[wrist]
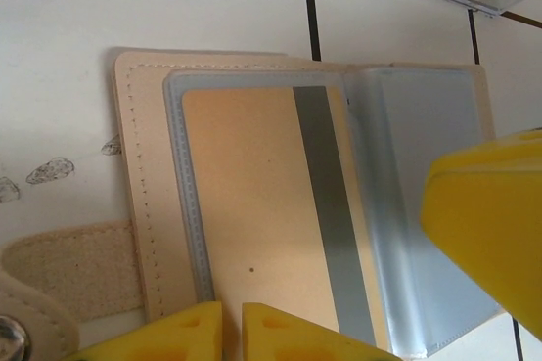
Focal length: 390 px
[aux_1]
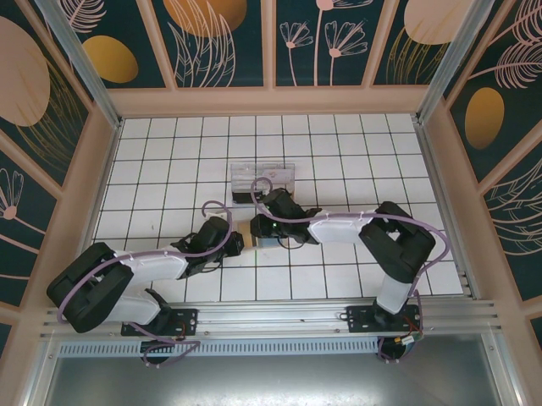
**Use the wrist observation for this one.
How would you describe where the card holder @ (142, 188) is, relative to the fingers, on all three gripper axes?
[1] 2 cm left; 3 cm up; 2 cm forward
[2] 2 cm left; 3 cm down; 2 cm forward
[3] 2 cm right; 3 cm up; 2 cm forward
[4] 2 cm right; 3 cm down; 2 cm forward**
[1]

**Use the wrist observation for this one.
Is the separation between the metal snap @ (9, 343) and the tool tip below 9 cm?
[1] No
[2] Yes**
[2]

